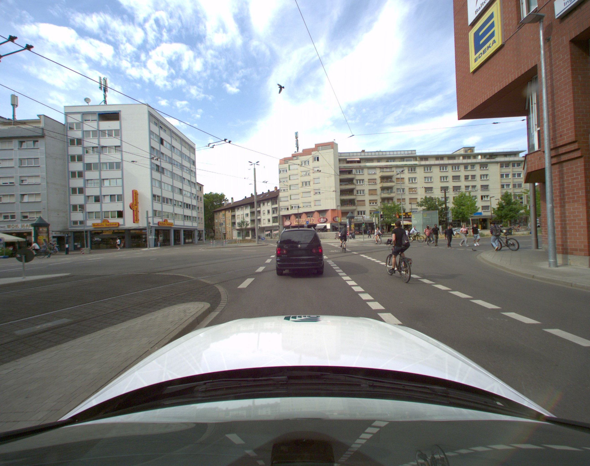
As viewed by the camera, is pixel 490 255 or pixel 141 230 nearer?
pixel 490 255

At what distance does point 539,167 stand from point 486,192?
212ft

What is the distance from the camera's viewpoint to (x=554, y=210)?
8.05 meters

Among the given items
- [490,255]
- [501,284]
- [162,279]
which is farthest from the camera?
[490,255]

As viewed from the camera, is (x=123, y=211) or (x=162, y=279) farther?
(x=123, y=211)

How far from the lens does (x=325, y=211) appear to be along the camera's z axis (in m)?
56.1

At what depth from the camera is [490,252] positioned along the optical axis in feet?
39.1

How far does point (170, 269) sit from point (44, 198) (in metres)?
42.1

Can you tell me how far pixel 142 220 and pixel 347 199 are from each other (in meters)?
44.7

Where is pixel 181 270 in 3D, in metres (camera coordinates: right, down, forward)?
(-5.51, 1.79, 10.31)

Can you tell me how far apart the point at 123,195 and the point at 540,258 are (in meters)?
50.3

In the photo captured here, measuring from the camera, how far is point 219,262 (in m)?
13.1

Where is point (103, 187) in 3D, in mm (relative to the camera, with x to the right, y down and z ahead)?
(-34100, -7614, 38408)

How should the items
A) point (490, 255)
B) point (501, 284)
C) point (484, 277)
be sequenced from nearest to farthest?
point (501, 284), point (484, 277), point (490, 255)

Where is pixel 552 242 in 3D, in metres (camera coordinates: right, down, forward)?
(9.35, 0.40, 8.15)

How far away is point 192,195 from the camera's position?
54424mm

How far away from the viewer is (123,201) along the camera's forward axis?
38.2 m

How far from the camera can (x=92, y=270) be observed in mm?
11472

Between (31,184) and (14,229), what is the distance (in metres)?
7.36

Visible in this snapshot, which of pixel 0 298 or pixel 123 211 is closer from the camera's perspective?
pixel 0 298

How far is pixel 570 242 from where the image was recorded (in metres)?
7.63

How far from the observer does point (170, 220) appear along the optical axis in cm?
4417

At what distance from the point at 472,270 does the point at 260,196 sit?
247 ft
